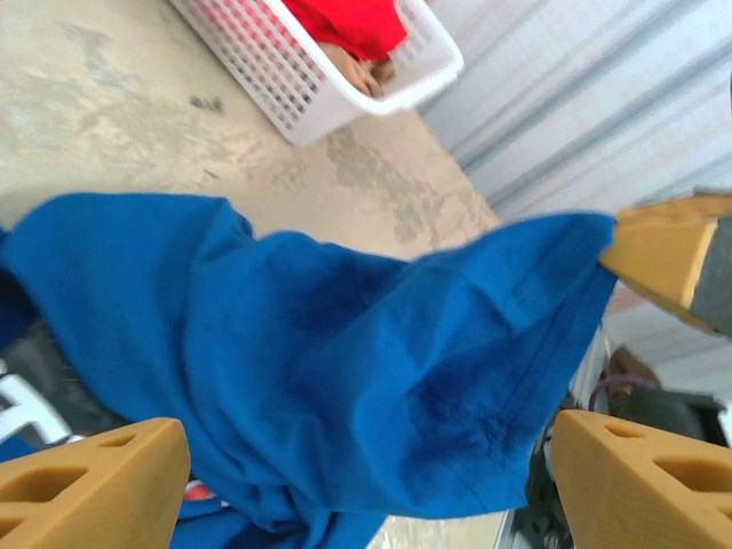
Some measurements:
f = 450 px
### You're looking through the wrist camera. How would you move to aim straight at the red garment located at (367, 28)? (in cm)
right: 0.2 cm, up: 9.6 cm

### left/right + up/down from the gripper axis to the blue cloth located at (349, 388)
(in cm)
left: 0.6 cm, down: 4.8 cm

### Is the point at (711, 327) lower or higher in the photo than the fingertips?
higher

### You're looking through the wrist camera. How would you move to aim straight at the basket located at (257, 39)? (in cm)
left: 8.5 cm, up: 8.3 cm

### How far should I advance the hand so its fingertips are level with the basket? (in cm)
about 32.5 cm

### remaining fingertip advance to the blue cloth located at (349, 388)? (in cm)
about 7.1 cm

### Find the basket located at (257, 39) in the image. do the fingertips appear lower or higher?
lower

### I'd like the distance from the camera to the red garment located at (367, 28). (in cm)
about 43.9 cm

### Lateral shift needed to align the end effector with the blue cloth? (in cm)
left: 0.6 cm

